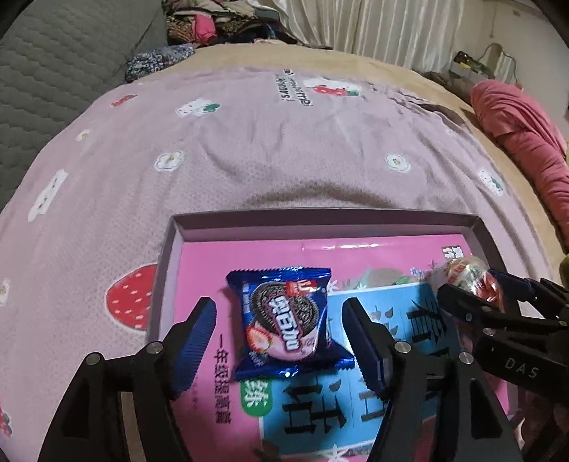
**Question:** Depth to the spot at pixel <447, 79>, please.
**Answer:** about 944 mm

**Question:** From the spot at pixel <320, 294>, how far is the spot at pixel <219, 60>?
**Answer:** about 869 mm

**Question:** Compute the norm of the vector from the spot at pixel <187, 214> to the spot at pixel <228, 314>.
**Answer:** about 78 mm

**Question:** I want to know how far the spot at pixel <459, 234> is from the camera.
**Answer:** about 202 mm

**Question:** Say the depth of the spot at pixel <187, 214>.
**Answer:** about 162 mm

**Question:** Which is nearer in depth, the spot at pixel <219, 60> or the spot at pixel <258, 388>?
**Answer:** the spot at pixel <258, 388>

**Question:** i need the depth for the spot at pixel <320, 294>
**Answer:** about 137 mm

